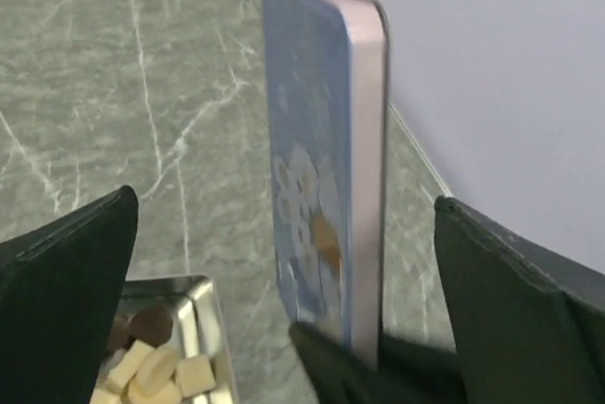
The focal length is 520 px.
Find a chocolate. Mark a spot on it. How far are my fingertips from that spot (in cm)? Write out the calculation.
Where the fingertips would meet: pixel (283, 205), depth ≈ 14.9 cm
Chocolate: pixel (151, 326), depth ≈ 40.3 cm
Forward = object depth − fingertip depth = 40.3 − 14.9 = 25.4 cm
Right of the fingertips ≈ -11.3 cm
Down from the fingertips ≈ 12.4 cm
Straight-line distance = √(forward² + right² + down²) = √(25.4² + (-11.3)² + 12.4²) = 30.4 cm
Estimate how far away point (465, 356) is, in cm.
12.1
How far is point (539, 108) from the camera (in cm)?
70.4
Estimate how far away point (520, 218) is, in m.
0.74
